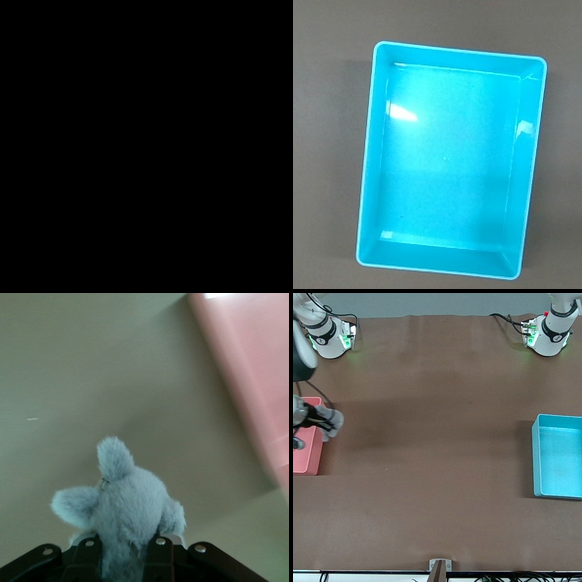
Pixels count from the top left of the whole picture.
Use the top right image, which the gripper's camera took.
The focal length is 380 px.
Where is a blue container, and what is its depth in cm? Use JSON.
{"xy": [448, 165], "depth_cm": 63.9}
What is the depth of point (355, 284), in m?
0.659
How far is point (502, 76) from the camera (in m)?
0.625
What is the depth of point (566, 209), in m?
0.648
